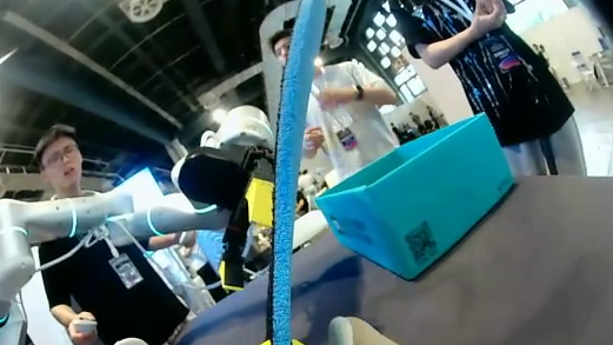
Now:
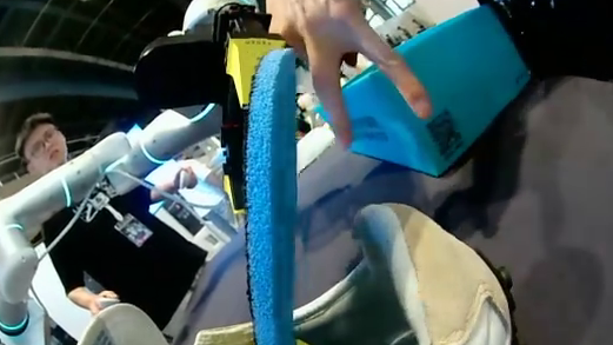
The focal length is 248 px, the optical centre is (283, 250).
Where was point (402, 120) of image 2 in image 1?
[386, 229]
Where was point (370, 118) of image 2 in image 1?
[359, 222]
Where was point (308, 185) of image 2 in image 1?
[296, 268]
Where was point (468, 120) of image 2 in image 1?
[445, 230]
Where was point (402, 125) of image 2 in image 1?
[385, 233]
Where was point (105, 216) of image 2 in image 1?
[102, 247]
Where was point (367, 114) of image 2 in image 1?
[357, 218]
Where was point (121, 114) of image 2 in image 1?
[134, 150]
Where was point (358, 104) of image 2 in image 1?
[350, 208]
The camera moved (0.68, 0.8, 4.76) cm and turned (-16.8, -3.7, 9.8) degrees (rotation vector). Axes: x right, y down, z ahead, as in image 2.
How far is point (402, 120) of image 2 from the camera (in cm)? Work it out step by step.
Same point in image 1: (386, 229)
Lens distortion: too large to triangulate
Depth by eye ≈ 22.0 cm
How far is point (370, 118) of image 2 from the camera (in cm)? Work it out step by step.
Same point in image 1: (359, 222)
Lens distortion: too large to triangulate
Depth by eye ≈ 29.0 cm
